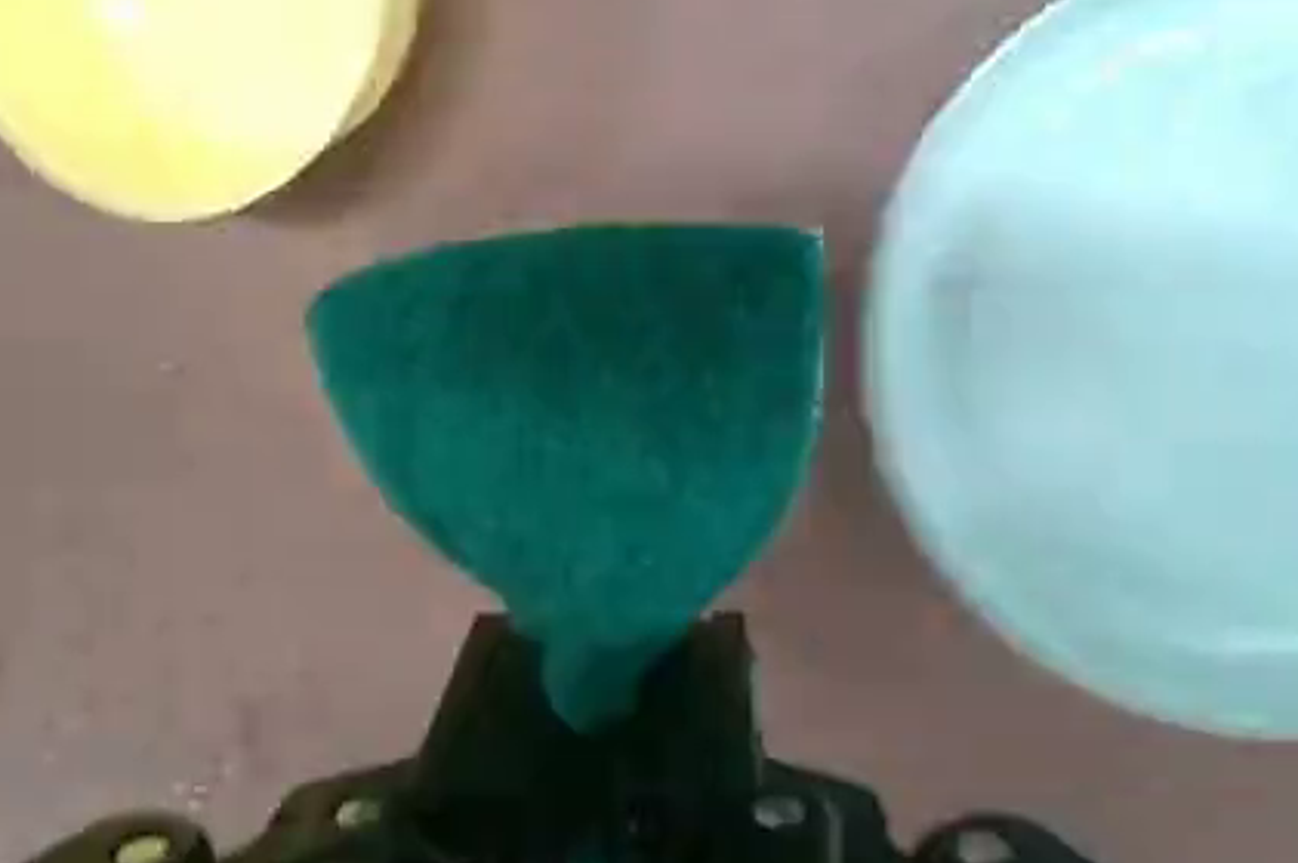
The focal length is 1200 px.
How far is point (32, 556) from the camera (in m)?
0.371
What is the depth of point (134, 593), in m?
0.364
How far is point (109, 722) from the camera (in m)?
0.377
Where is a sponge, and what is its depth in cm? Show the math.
Pixel: (584, 405)
Endpoints: (371, 477), (803, 477)
Span in pixels = 803 - 371 = 432 px
Physical span ≈ 4.6 cm
Depth = focal length · physical span / span in pixels = 1200 · 4.6 / 432 = 12.8 cm
